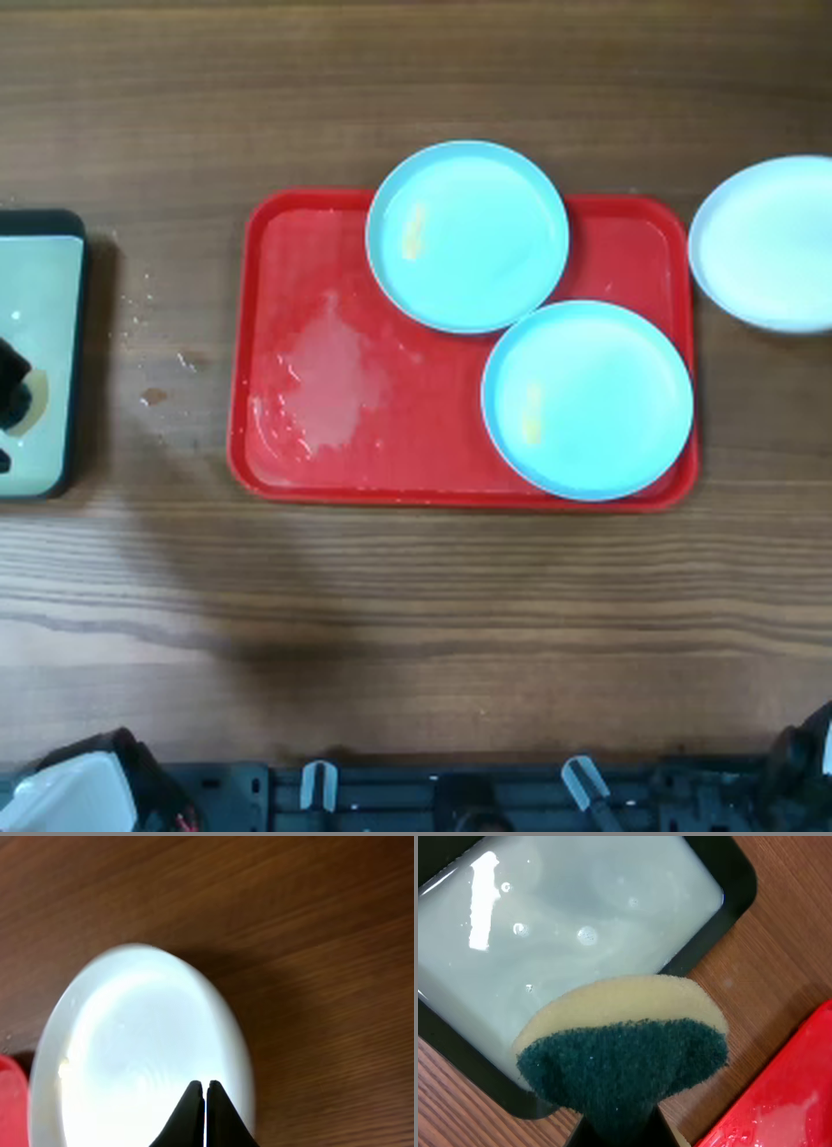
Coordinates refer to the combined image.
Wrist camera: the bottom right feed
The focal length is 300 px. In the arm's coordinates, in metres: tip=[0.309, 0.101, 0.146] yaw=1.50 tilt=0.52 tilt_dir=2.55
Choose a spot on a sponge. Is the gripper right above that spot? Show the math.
Sponge: pixel (624, 1055)
Spot straight below the gripper: (621, 1105)
Gap right in the picture ≈ -0.008 m
Gap up in the picture ≈ 0.022 m
Picture right, in the arm's axes = (cos(yaw), sin(yaw)) = (cos(1.50), sin(1.50)) = (0.071, 0.997)
Picture up, in the arm's axes = (-sin(yaw), cos(yaw)) = (-0.997, 0.071)
Move = gap right × picture right + gap up × picture up = -0.008 × (0.071, 0.997) + 0.022 × (-0.997, 0.071) = (-0.023, -0.006) m
Target = tip + move = (0.309, 0.101) + (-0.023, -0.006) = (0.286, 0.095) m
Length of the move = √((-0.023)² + (-0.006)²) = 0.024 m
Lined up (within 0.02 m)? 0.024 ≥ 0.02, so no
